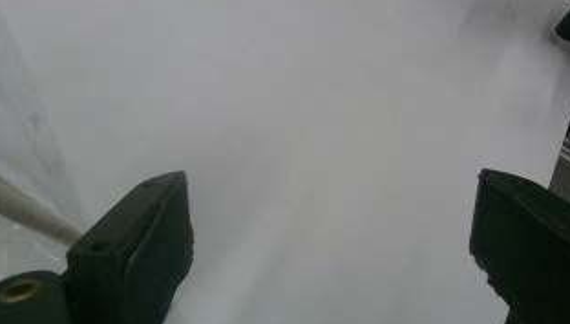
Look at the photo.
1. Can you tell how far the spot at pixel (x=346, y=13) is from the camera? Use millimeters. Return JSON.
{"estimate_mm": 332}
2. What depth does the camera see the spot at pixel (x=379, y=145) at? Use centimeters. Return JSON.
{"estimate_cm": 28}
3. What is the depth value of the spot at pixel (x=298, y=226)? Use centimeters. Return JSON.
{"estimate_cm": 24}
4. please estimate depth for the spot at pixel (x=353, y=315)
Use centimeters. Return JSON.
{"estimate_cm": 22}
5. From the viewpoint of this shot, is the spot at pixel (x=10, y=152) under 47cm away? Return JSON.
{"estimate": true}
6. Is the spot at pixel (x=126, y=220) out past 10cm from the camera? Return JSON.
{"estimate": false}
